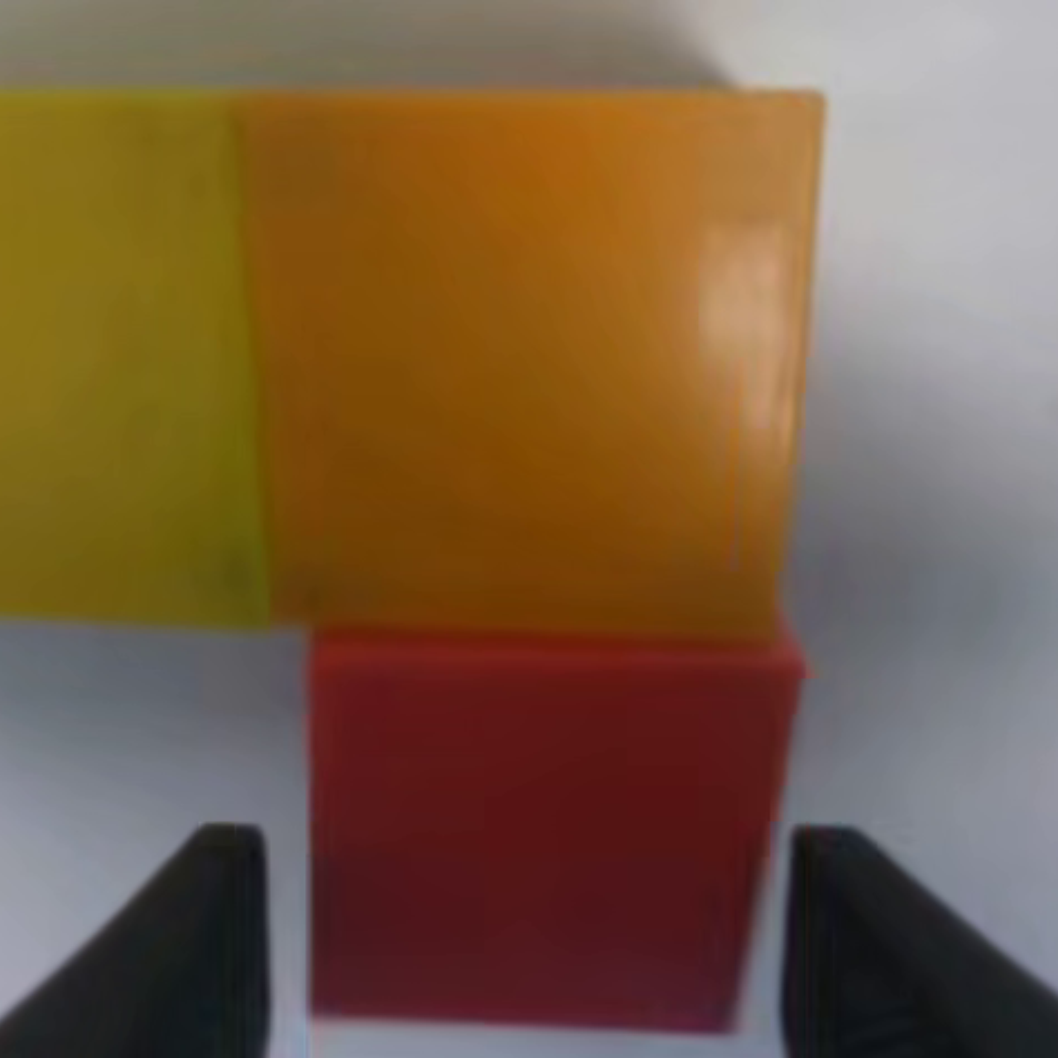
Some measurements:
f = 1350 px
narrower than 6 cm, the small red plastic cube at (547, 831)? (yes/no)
yes

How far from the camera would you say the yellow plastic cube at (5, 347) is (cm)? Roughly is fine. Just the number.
11

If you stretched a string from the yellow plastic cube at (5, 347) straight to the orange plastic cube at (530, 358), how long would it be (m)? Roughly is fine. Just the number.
0.04

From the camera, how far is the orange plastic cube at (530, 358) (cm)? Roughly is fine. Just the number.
11

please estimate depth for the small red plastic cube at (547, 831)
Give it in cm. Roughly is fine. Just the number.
12

